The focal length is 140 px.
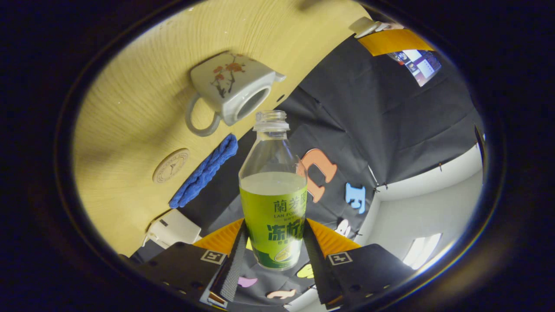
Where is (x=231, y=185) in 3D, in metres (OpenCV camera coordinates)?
(-0.224, 0.139, 0.622)

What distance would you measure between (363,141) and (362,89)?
60.2cm

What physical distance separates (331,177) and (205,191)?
0.828 metres

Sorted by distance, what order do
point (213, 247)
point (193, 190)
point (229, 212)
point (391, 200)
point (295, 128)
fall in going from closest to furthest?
point (213, 247), point (193, 190), point (229, 212), point (295, 128), point (391, 200)

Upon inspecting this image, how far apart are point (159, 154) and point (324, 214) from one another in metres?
0.985

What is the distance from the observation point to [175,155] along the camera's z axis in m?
0.205

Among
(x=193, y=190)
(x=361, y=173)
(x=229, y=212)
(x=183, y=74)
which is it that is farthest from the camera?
(x=361, y=173)

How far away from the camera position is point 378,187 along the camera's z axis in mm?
1420

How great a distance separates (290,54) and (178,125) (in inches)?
11.83

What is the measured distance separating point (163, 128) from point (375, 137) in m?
1.304

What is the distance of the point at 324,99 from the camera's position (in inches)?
38.06

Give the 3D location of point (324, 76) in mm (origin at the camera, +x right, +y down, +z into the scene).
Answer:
(319, -654, 767)

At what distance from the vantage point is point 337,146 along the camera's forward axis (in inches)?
41.25

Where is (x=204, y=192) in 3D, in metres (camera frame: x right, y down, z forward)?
(-0.340, 0.174, 0.559)

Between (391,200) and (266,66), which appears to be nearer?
(266,66)

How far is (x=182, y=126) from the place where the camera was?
17.5 cm

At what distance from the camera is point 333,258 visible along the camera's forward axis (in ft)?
0.198

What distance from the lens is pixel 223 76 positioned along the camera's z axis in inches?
3.61

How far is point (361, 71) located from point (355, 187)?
106.2cm

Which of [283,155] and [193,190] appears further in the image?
[193,190]

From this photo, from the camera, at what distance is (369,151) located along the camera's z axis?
114.6 cm

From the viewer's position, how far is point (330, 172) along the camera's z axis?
0.963m

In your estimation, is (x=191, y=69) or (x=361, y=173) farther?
(x=361, y=173)
